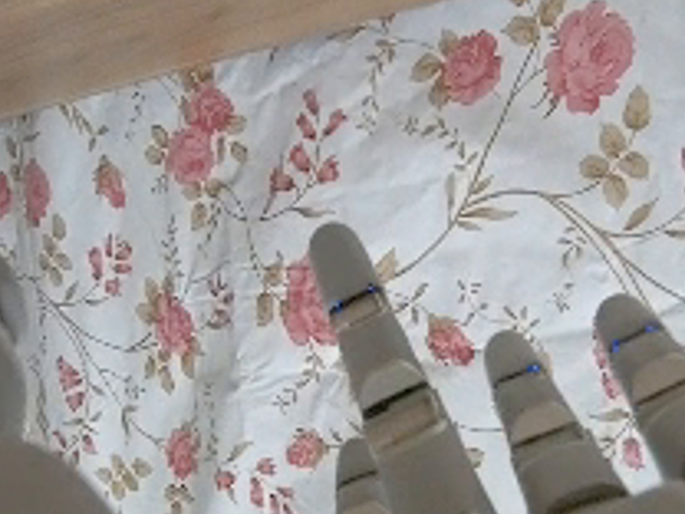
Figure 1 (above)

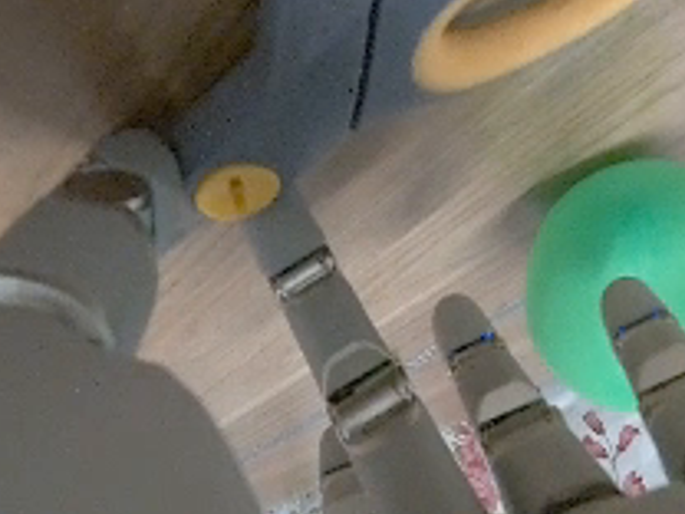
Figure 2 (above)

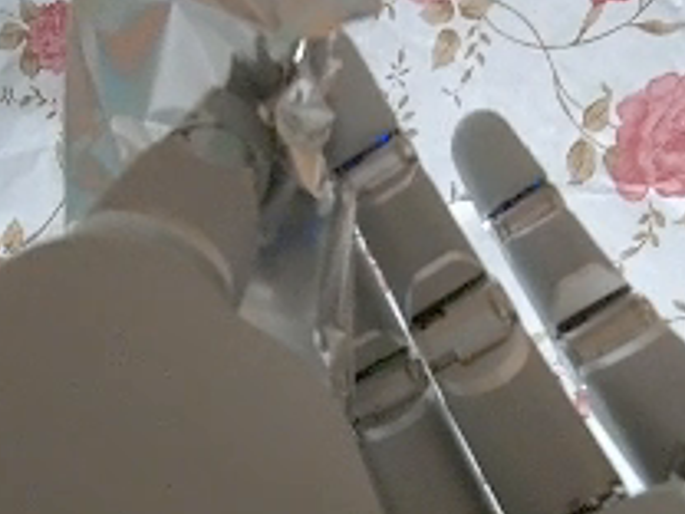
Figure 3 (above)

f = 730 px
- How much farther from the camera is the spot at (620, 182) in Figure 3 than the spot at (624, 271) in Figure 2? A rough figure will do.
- 34 cm.
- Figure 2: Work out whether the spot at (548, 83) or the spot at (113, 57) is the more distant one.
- The spot at (548, 83).
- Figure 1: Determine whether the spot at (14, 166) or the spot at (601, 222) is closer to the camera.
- The spot at (601, 222).
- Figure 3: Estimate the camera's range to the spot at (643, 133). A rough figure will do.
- Roughly 53 cm.
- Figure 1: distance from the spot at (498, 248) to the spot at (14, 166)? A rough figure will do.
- Roughly 57 cm.
